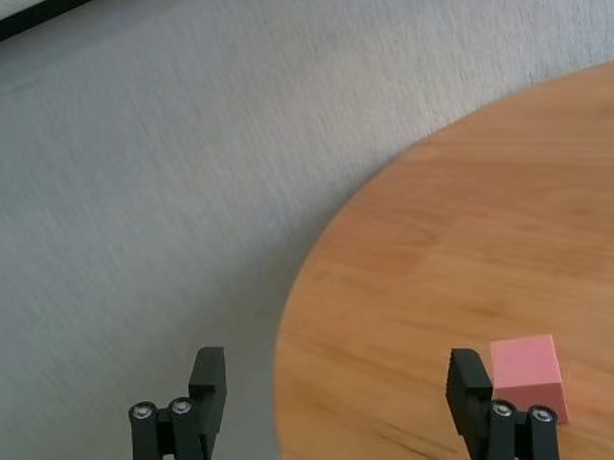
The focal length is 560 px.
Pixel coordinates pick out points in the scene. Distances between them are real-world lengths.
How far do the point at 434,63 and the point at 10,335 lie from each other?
469 mm

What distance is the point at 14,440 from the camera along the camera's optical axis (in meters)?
0.542

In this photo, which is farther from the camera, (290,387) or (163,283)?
(163,283)

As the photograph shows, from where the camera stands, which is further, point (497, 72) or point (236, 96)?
point (497, 72)

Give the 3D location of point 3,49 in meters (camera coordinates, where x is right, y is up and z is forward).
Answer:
(-0.226, 0.134, 0.410)

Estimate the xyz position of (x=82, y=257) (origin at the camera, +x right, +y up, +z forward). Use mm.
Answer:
(-200, -25, 496)

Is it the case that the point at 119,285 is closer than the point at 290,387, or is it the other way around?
the point at 290,387

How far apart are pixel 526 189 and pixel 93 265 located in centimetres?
37.5

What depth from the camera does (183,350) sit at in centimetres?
57.1

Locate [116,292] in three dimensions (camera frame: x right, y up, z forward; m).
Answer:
(-0.178, -0.058, 0.521)

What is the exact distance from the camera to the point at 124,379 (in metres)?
0.559

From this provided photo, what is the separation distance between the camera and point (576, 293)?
0.334 m

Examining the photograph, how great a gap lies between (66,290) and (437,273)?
0.328 meters

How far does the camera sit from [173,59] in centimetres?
45.6

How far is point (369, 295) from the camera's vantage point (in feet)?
1.318

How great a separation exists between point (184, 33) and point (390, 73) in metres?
0.195

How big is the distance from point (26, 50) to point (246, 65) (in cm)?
17.2

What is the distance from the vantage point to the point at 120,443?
586 mm

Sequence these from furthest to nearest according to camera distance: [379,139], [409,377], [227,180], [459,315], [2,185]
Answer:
[379,139] > [227,180] > [2,185] > [459,315] > [409,377]

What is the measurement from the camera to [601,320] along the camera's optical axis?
1.025ft

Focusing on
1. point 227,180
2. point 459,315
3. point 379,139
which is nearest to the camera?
point 459,315

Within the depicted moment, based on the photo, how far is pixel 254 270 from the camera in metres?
0.564

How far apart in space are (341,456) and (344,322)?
0.105m
